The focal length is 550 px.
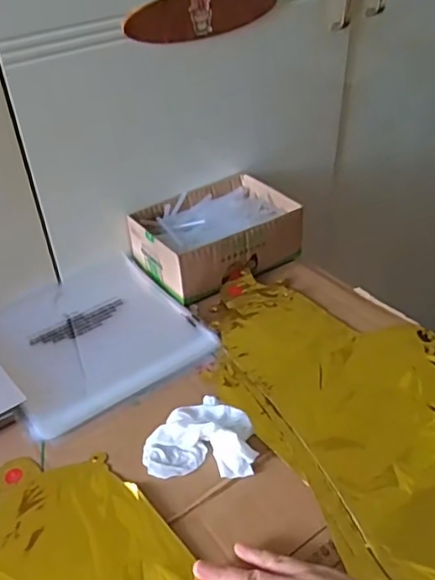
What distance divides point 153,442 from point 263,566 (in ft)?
0.477

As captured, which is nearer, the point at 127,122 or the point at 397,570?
the point at 397,570

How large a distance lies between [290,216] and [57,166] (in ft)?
1.058

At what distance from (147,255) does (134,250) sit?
0.038 metres

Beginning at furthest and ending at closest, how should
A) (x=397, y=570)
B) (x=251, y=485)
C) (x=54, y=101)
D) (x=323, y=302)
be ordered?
(x=54, y=101)
(x=323, y=302)
(x=251, y=485)
(x=397, y=570)

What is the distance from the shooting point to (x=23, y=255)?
70.4cm

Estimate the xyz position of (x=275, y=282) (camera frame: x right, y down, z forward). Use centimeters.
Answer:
(7.1, -0.8, 67.4)

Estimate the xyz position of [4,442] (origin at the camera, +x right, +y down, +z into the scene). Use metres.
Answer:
(-0.198, 0.141, 0.497)

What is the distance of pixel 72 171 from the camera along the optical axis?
75.9 centimetres

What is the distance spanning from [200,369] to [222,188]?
0.289 metres

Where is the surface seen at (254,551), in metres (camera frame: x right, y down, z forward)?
(0.027, 0.192, 0.393)

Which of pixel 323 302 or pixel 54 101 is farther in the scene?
pixel 54 101

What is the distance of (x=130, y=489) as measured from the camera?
449mm

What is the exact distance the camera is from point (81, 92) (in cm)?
72.7

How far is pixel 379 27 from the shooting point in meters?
1.386

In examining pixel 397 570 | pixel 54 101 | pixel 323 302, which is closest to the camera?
pixel 397 570

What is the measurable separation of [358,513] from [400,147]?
131.2 centimetres

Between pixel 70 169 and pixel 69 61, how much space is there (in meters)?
0.133

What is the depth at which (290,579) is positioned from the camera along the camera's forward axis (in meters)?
0.367

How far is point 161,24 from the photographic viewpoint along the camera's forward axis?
0.606 m

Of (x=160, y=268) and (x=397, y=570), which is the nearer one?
(x=397, y=570)

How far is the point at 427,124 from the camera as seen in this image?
57.08 inches

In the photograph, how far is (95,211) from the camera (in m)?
0.790
